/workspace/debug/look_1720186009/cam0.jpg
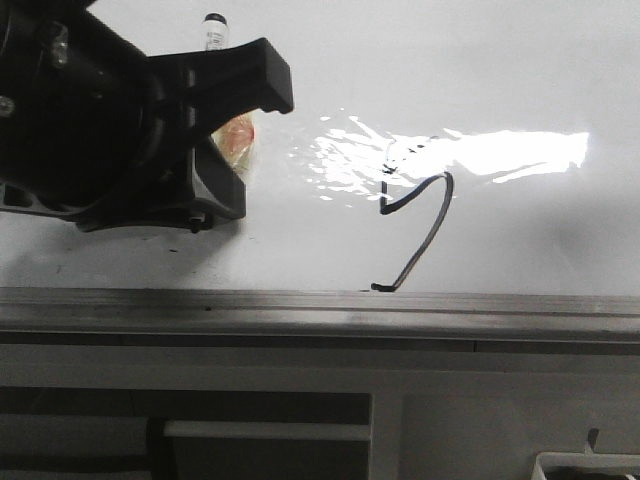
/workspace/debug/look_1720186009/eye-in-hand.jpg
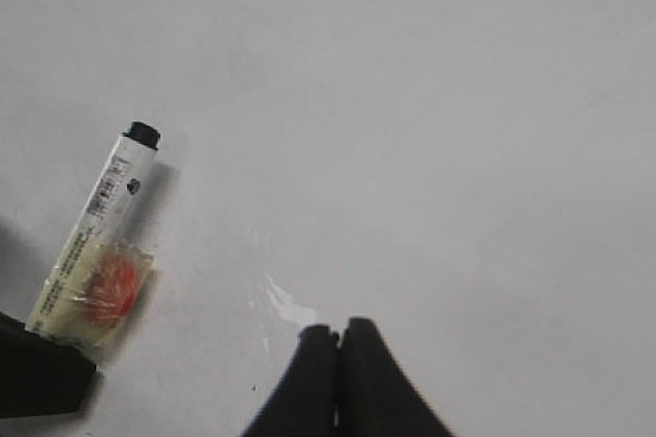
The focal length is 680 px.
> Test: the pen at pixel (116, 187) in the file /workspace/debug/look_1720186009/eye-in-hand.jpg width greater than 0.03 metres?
No.
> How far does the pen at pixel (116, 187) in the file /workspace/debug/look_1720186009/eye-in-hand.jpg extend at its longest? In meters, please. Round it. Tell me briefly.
Along its longest axis, the pen at pixel (116, 187) in the file /workspace/debug/look_1720186009/eye-in-hand.jpg measures 0.10 metres.
